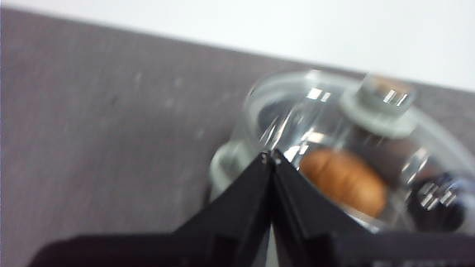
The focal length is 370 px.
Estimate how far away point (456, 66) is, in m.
1.073
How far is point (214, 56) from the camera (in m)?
0.767
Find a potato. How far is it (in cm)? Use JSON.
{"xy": [343, 179], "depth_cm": 35.9}
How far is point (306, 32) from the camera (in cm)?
88.6
